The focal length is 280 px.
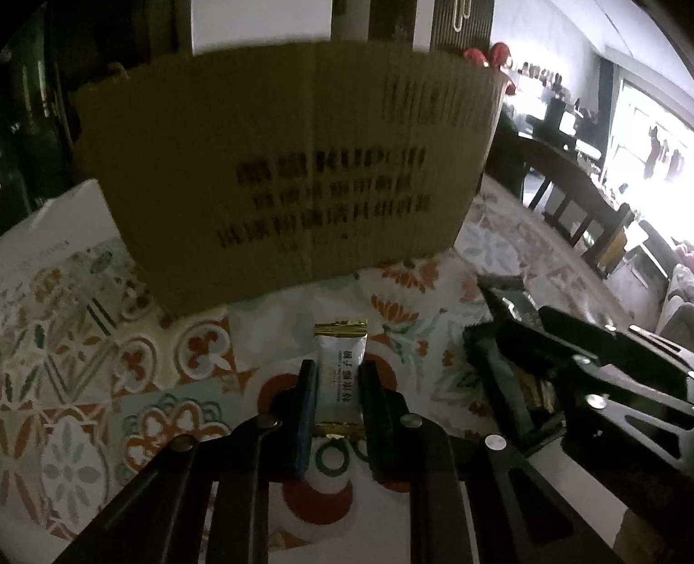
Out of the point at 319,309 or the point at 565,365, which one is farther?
the point at 319,309

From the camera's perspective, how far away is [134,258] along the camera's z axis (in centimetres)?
11.6

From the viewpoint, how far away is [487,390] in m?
0.139

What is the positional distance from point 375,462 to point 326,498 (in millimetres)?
64

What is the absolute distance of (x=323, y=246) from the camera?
0.553 feet

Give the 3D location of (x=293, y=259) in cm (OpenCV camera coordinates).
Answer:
(-3.2, -1.4, 16.6)

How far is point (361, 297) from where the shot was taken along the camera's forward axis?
18.6 cm

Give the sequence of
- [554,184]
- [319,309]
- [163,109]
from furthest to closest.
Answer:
[554,184] → [319,309] → [163,109]

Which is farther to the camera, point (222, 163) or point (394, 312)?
point (394, 312)

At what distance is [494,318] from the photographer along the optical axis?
0.430ft

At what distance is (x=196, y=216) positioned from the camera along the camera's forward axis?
118 mm

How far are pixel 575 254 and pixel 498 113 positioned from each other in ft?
0.752

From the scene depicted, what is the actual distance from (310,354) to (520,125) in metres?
3.502

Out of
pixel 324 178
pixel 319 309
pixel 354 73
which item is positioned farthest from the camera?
pixel 319 309

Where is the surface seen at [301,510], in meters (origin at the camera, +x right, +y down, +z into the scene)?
(-0.020, 0.103, 0.094)

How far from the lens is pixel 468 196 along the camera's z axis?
0.185m

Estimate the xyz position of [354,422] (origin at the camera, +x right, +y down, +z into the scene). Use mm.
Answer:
(4, 60, 109)

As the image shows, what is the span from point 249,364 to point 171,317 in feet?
0.215

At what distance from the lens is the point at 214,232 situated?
129mm

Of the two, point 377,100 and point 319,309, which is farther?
point 319,309

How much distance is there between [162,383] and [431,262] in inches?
8.26

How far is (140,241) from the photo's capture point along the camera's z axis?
0.364ft

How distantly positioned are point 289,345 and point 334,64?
147mm
